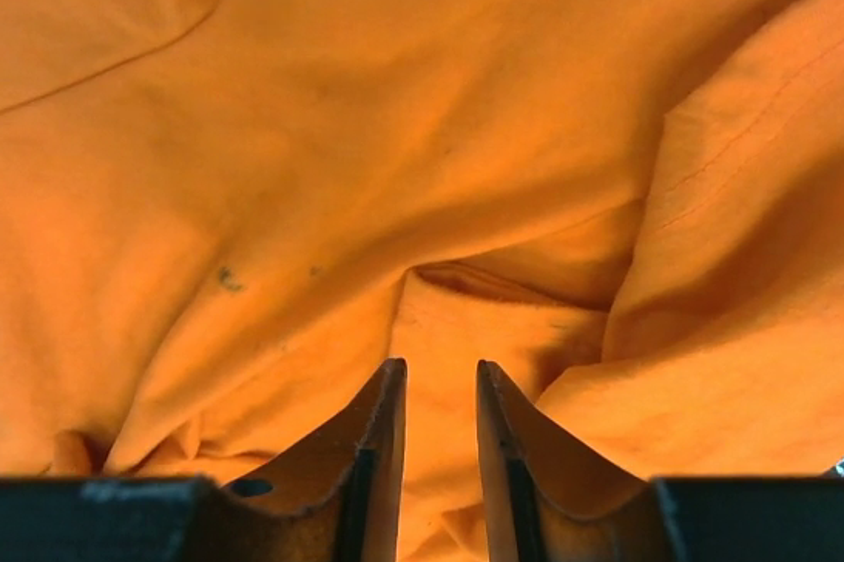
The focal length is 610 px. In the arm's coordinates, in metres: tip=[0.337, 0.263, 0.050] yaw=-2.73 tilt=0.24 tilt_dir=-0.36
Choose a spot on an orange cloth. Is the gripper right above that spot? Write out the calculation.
Orange cloth: at (617, 161)
Going straight down, the gripper lands at: (459, 298)
Offset right in the picture: about 0.037 m
Offset up in the picture: about 0.042 m
Picture right, in the arm's axes = (cos(yaw), sin(yaw)) = (cos(-2.73), sin(-2.73)) = (-0.916, -0.400)
Picture up, in the arm's axes = (-sin(yaw), cos(yaw)) = (0.400, -0.916)
Move = offset right * picture right + offset up * picture up = 0.037 * (-0.916, -0.400) + 0.042 * (0.400, -0.916) = (-0.017, -0.053) m
New position = tip + move = (0.337, 0.263) + (-0.017, -0.053) = (0.320, 0.210) m
Distance to move = sqrt((-0.017)^2 + (-0.053)^2) = 0.056 m
Lined up (within 0.02 m)? 0.056 >= 0.02, so no
